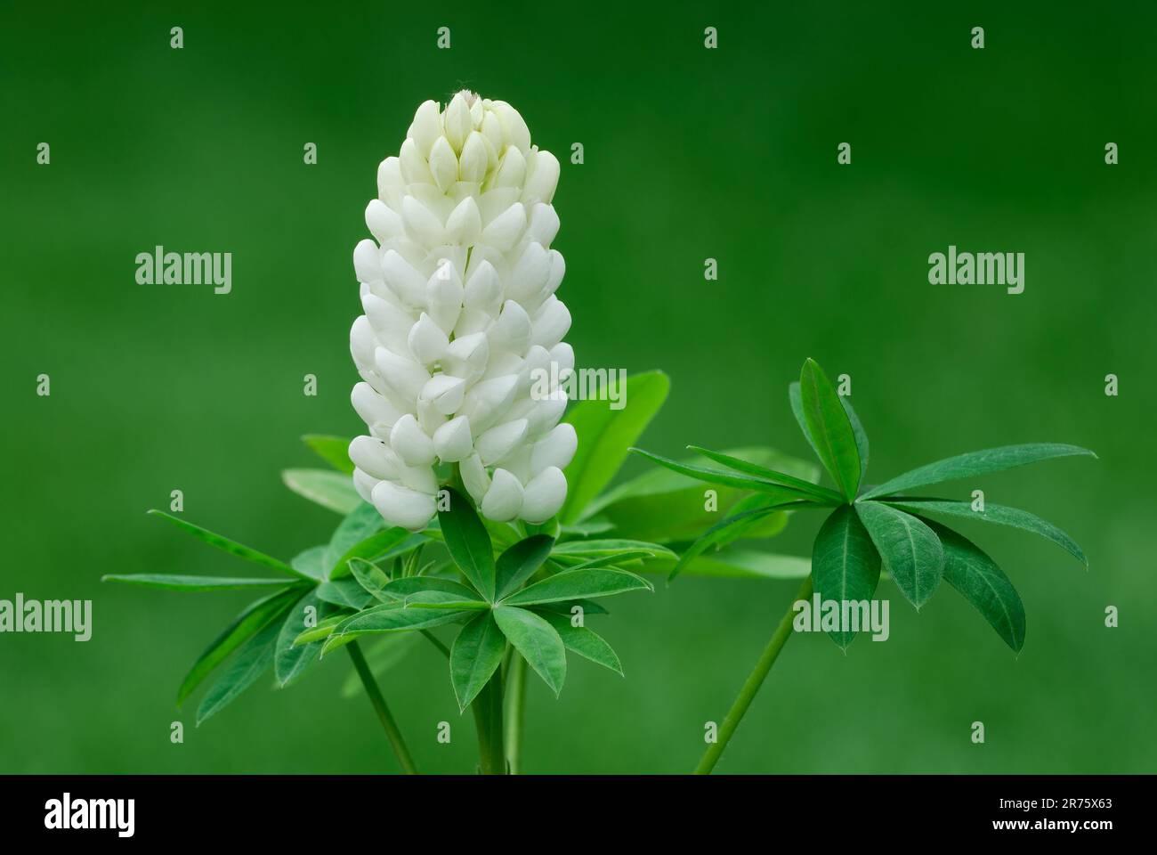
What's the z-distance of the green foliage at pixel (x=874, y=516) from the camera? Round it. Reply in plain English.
The depth of the green foliage at pixel (x=874, y=516) is 43 cm.
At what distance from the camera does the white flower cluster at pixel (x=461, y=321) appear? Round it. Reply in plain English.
The camera sees the white flower cluster at pixel (x=461, y=321) at a depth of 42 cm.
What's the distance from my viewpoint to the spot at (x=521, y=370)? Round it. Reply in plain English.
From where the picture was taken, the spot at (x=521, y=370) is about 42 cm away.
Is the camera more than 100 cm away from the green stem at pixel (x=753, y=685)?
no
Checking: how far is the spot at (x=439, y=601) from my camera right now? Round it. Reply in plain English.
The estimated depth of the spot at (x=439, y=601) from the camera is 41 cm.
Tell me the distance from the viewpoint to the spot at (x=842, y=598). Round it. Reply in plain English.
The camera's distance to the spot at (x=842, y=598) comes out to 41 cm.
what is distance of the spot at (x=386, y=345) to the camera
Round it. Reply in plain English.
In this image, the depth of the spot at (x=386, y=345) is roughly 42 cm.
